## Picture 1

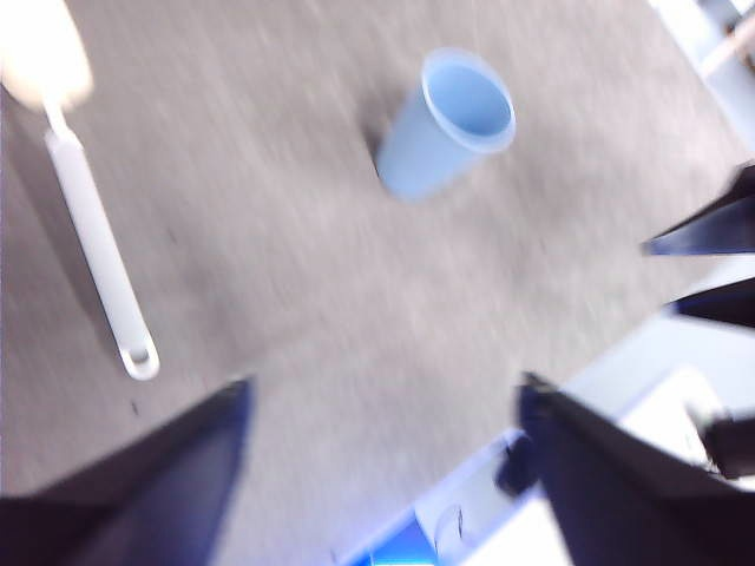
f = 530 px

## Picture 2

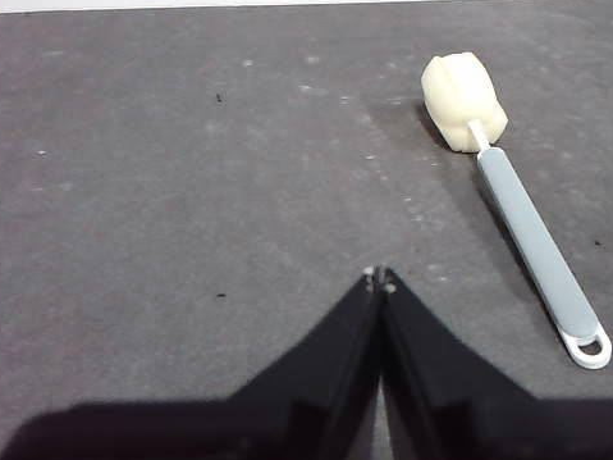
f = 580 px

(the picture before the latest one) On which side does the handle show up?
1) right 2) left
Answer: 2) left
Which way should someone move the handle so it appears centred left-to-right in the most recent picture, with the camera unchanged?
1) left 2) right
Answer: 1) left
